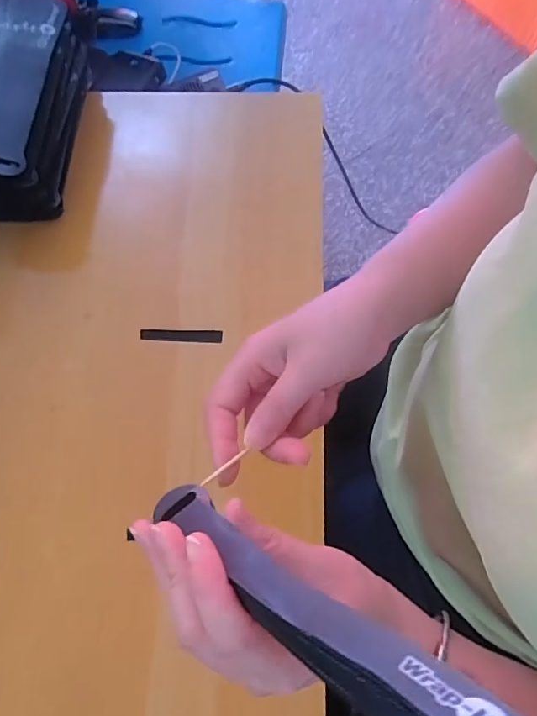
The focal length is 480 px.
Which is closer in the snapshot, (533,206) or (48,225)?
(533,206)

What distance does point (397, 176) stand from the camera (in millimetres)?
1105

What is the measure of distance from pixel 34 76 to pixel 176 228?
0.577 ft

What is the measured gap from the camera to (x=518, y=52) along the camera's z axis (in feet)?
4.789

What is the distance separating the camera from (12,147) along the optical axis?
1.312 feet

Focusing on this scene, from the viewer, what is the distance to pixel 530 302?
209 mm

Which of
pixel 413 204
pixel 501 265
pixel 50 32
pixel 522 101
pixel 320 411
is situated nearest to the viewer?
pixel 501 265

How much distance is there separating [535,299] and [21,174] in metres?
0.398

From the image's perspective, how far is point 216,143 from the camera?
465 mm

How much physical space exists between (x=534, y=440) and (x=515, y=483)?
1.9 centimetres

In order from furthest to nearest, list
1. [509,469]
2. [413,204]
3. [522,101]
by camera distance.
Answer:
[413,204] → [522,101] → [509,469]

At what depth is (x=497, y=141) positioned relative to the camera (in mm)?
1251

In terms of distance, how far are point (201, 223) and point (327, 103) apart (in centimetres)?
88.5

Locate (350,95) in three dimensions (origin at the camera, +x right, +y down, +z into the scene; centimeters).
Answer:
(21.1, -68.0, 123.2)

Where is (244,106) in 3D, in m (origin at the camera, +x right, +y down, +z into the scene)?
(-0.025, -0.258, 0.488)

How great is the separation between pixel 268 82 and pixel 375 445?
49.2 centimetres

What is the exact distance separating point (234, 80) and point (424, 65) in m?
1.018

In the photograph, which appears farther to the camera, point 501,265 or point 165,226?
point 165,226

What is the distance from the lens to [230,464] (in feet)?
0.816

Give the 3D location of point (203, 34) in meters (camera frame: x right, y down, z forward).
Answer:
(-0.093, -0.463, 0.683)

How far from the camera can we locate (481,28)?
58.67 inches

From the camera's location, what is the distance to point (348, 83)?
4.127ft
